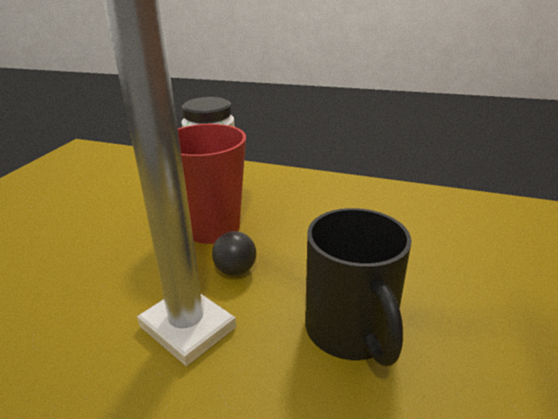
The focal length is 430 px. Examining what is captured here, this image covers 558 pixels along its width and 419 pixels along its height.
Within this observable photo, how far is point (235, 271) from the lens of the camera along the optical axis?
0.40 meters

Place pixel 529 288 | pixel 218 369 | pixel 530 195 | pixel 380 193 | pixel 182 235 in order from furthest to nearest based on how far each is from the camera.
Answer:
pixel 530 195, pixel 380 193, pixel 529 288, pixel 218 369, pixel 182 235

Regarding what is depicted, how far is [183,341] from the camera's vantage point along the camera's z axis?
330 millimetres

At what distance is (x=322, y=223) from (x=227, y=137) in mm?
180

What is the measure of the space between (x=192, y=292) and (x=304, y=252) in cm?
15.4

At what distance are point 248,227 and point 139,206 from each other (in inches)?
5.80

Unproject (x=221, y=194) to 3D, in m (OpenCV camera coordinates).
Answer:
(-0.057, -0.015, 0.430)

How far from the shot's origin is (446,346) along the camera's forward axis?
1.118 feet

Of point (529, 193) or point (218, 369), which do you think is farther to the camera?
point (529, 193)

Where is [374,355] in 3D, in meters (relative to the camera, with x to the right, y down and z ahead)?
(0.067, 0.103, 0.303)

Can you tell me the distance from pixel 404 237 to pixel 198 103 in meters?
0.30

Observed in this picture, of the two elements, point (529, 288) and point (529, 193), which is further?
point (529, 193)

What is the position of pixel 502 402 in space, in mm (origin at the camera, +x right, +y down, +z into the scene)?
(155, 134, 298)

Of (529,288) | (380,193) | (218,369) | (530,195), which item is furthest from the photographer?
(530,195)

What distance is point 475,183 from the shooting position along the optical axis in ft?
6.76

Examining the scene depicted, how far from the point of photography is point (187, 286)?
1.057 feet

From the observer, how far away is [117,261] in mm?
441

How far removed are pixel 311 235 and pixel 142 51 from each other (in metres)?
0.17

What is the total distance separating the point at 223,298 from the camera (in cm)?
39.2

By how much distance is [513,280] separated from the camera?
40.7 cm

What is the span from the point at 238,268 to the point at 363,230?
0.12 m

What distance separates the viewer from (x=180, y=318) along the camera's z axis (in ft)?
1.10
